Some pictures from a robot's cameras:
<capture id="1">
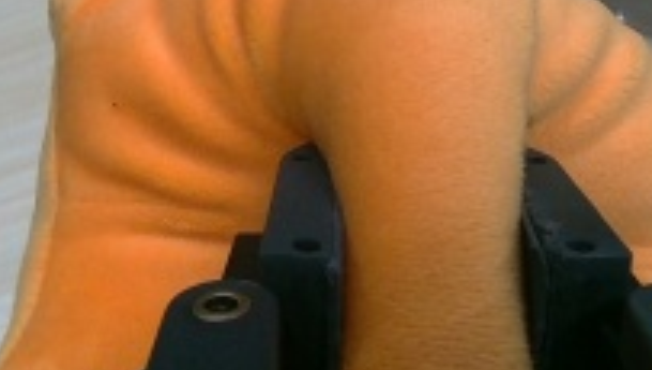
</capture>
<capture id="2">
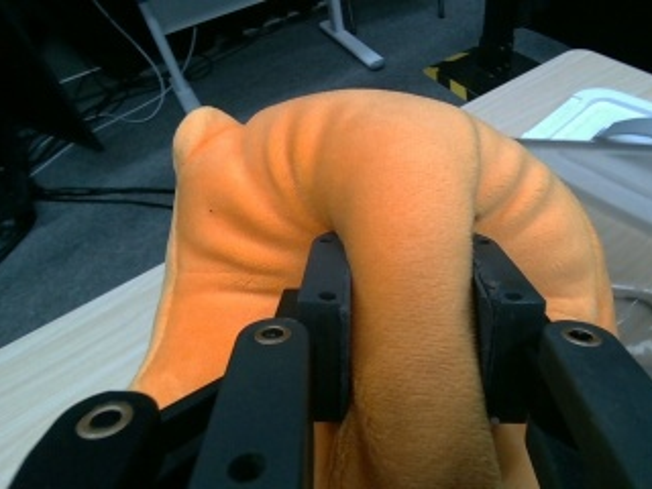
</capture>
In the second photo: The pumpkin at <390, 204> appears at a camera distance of 3.4 inches.
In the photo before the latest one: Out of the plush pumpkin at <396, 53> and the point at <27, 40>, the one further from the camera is the point at <27, 40>.
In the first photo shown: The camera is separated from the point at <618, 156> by 4.1 inches.
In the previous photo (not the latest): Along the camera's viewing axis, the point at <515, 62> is 3.6 inches out.
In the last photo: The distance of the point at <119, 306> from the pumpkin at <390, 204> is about 15.8 inches.
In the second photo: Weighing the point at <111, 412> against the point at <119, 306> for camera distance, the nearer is the point at <111, 412>.
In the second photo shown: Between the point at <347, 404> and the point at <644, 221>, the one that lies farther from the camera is the point at <644, 221>.
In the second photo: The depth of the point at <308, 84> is 72.8 inches.
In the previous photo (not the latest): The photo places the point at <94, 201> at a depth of 5.0 inches.
